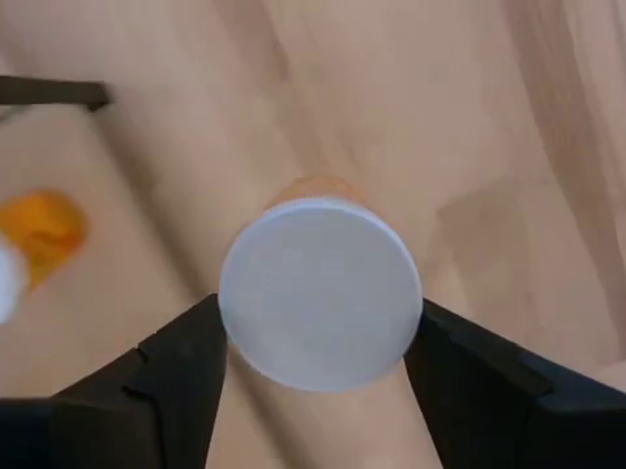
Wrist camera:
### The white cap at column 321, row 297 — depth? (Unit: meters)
0.086 meters

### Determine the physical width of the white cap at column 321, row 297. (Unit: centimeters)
4.1 centimeters

